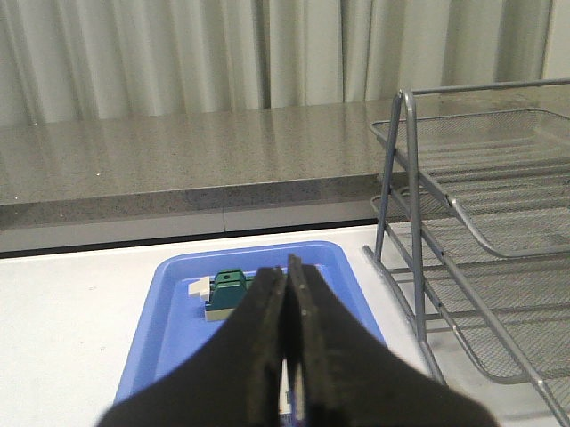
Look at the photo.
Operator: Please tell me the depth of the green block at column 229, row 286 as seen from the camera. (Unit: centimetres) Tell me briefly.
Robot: That's 53 centimeters.
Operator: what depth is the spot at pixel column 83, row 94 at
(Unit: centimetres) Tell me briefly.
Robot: About 122 centimeters.
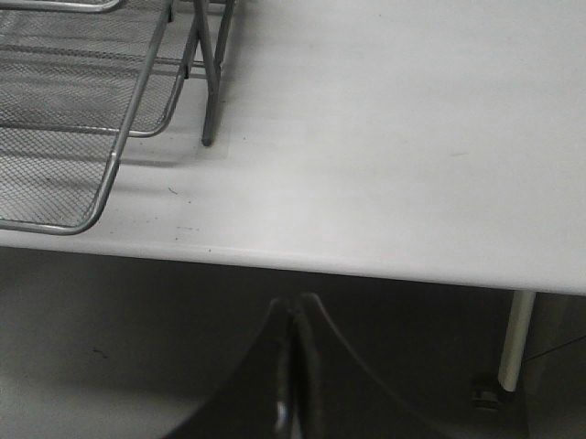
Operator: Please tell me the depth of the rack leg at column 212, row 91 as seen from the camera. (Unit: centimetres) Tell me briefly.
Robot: That's 46 centimeters.
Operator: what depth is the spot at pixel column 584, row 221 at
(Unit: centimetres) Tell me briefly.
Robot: About 40 centimeters.
